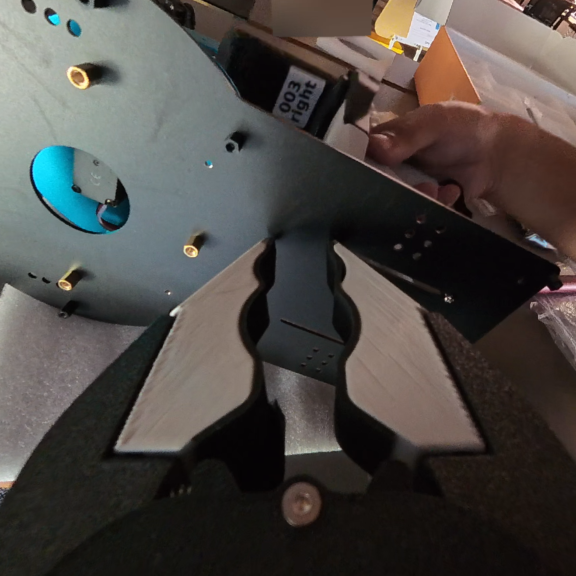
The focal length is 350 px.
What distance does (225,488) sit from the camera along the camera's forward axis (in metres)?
0.058

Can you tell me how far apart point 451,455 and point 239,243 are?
0.125 m

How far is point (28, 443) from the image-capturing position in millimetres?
168

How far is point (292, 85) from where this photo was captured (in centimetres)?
25.0

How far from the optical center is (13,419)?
170mm

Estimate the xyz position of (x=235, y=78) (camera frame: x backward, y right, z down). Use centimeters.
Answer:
(-24.0, -3.6, -14.7)

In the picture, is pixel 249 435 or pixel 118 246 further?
pixel 118 246

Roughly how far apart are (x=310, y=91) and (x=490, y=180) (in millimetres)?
155

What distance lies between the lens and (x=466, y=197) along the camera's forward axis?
0.273 metres

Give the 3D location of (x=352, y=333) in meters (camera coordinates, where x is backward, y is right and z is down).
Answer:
(-0.091, 0.017, 0.011)

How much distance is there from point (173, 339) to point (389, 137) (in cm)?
19.5

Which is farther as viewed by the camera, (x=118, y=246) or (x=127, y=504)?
(x=118, y=246)

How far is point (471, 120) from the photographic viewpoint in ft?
0.788

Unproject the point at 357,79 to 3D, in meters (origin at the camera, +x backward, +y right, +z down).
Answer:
(-0.193, 0.040, -0.119)

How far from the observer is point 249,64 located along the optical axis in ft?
0.770

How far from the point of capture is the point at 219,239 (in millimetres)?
164

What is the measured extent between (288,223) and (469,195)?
7.63 inches

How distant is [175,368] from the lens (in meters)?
0.080
